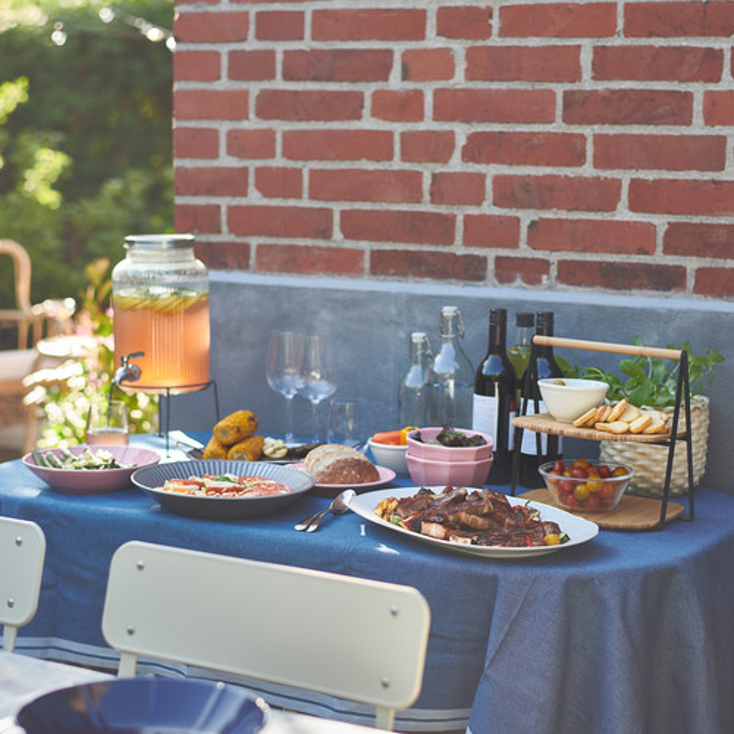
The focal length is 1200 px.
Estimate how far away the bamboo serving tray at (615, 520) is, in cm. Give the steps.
Opposite edges: (518, 496), (683, 509)
Actual span ≈ 26.4 cm
Span in the image = √((683 - 518)² + (509 - 496)²) = 166 px
Distance from the camera = focal length · actual span / span in the image = 1200 · 26.4 / 166 = 190.8 cm
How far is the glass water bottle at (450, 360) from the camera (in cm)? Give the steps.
Opposite edges: (455, 305), (451, 426)
Actual span ≈ 23.4 cm
Span in the image = √((455 - 451)² + (426 - 305)²) = 121 px
Distance from the camera = focal length · actual span / span in the image = 1200 · 23.4 / 121 = 232.1 cm
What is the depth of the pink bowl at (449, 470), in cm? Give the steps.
Opposite edges: (407, 469), (489, 472)
Actual span ≈ 13.9 cm
Span in the image = √((489 - 407)² + (472 - 469)²) = 82 px
Distance from the camera = focal length · actual span / span in the image = 1200 · 13.9 / 82 = 203.4 cm
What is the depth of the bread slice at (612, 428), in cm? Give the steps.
Opposite edges: (595, 427), (629, 427)
Actual span ≈ 5.3 cm
Span in the image = 629 - 595 = 34 px
Distance from the camera = focal length · actual span / span in the image = 1200 · 5.3 / 34 = 187.1 cm
